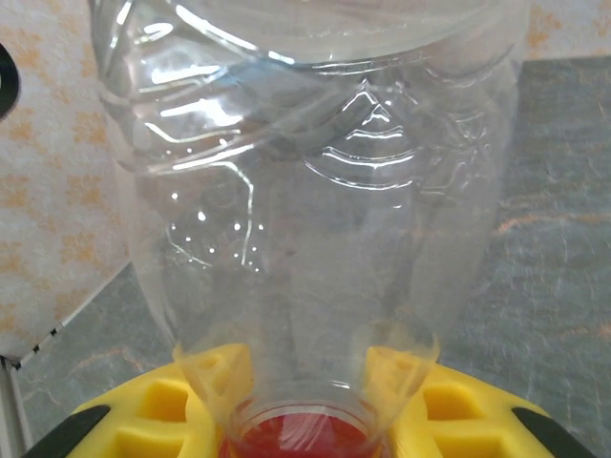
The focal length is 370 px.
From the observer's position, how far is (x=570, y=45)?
451 millimetres

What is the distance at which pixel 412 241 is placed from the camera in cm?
34.4

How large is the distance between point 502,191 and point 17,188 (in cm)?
60.9

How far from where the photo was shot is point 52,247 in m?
0.557

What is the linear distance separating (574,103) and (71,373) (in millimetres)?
646

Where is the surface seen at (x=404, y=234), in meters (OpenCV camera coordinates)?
(0.088, 0.008, 0.347)

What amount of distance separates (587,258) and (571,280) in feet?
0.078

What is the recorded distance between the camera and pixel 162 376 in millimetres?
73

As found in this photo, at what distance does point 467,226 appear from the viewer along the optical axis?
0.344 m

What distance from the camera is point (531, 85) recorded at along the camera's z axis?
1.463 ft

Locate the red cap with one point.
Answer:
[304, 434]

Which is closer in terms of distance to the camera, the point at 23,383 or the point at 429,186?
the point at 429,186

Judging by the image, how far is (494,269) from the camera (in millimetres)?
307

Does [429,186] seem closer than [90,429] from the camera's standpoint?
No

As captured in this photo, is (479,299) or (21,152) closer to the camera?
(479,299)

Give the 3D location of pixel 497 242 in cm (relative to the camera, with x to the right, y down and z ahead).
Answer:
(16.3, 1.5, 32.2)

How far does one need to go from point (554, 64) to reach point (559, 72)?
23 mm

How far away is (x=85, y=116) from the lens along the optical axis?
54.3cm
